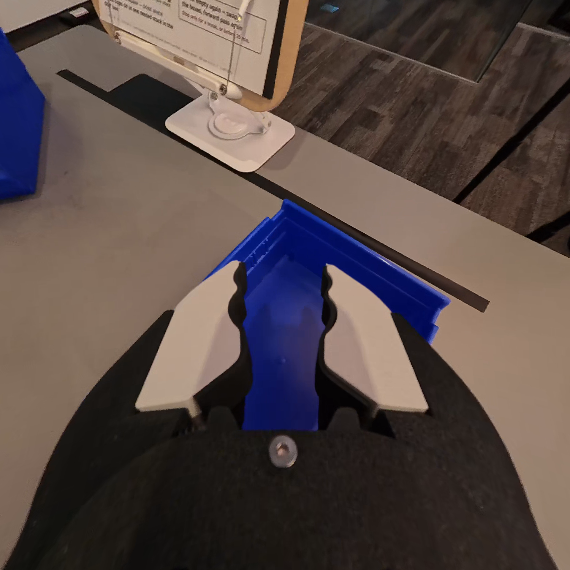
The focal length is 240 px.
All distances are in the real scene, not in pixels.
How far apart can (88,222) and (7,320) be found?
0.557ft

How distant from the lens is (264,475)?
0.148 ft

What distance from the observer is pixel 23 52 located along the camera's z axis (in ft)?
1.807

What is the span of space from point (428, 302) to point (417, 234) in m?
0.189

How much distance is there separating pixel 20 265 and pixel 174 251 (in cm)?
21.8

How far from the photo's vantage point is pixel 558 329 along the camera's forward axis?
34.5cm

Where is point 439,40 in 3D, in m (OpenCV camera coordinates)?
(1.396, -2.211, 2.160)

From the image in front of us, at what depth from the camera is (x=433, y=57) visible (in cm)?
203.2

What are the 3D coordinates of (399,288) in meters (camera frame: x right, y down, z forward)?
(0.131, 0.004, 0.274)

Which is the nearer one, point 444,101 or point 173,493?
point 173,493

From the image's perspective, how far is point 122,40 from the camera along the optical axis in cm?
33.5

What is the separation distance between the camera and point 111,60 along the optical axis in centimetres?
55.7

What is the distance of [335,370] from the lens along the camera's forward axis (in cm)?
7.0

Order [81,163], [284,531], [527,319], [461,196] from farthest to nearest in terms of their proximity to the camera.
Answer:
[461,196], [81,163], [527,319], [284,531]

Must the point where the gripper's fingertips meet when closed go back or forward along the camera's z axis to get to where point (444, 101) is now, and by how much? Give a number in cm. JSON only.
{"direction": "forward", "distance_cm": 163.5}

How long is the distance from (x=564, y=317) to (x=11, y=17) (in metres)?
3.522

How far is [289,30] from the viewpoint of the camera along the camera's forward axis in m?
0.253

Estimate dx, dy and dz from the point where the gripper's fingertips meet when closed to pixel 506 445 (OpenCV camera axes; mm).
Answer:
(264, 200, 141)

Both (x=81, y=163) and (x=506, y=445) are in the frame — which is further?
(x=81, y=163)

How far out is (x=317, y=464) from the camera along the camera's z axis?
0.047 m

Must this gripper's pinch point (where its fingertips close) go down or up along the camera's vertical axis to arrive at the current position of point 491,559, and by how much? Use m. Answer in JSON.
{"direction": "down", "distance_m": 0.052}

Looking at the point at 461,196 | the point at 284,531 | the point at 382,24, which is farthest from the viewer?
the point at 382,24

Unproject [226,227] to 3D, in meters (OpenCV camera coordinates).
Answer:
(-0.095, -0.093, 0.391)

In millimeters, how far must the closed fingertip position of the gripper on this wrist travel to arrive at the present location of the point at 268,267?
202

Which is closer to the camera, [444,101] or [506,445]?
[506,445]

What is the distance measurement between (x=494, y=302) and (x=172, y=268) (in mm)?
485

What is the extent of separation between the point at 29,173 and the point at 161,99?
0.946 ft
